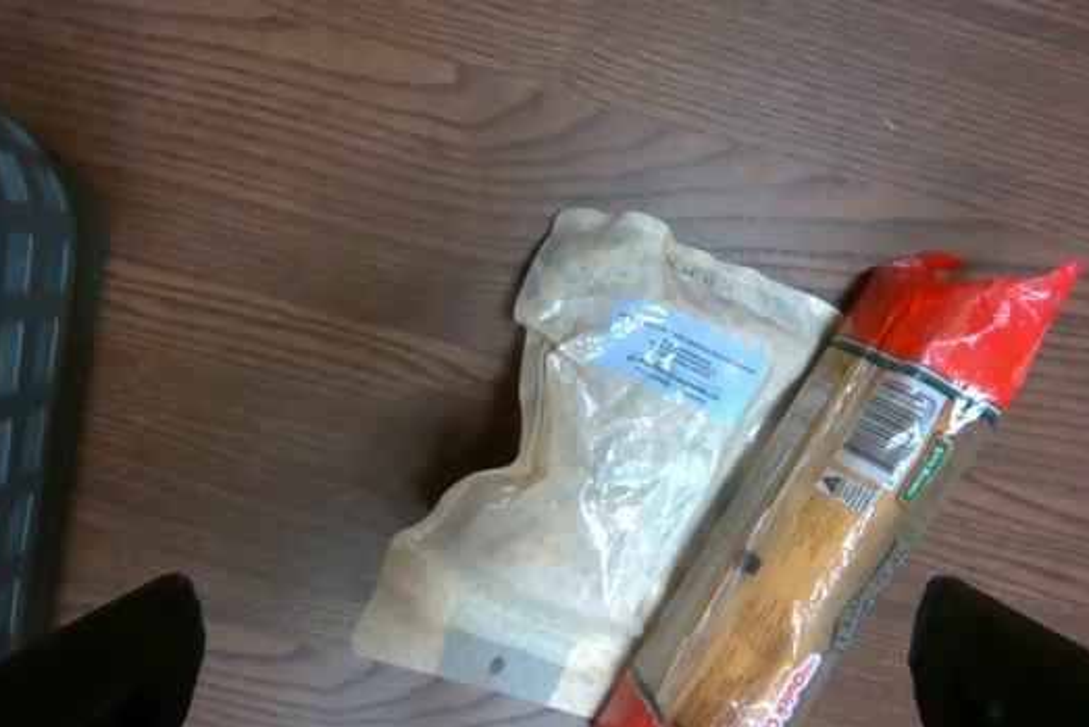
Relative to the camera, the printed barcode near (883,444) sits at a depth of eleven inches.
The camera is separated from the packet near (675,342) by eleven inches.
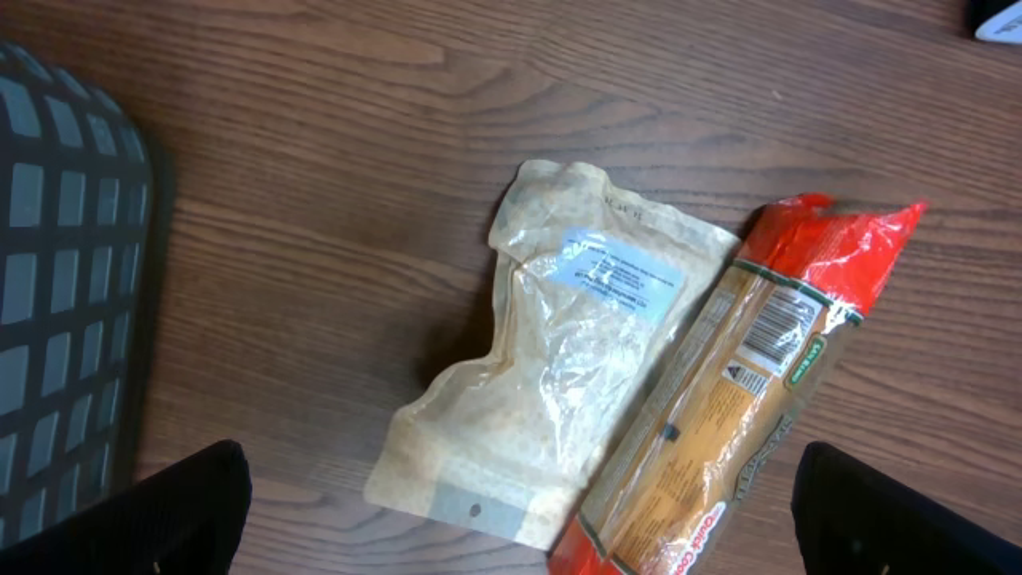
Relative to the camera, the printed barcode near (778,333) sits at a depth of eleven inches.
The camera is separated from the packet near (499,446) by eleven inches.
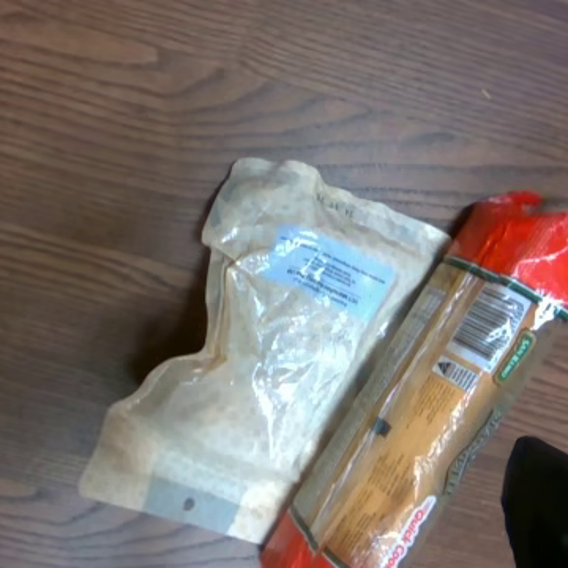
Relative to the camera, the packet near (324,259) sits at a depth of eleven inches.
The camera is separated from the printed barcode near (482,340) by eleven inches.
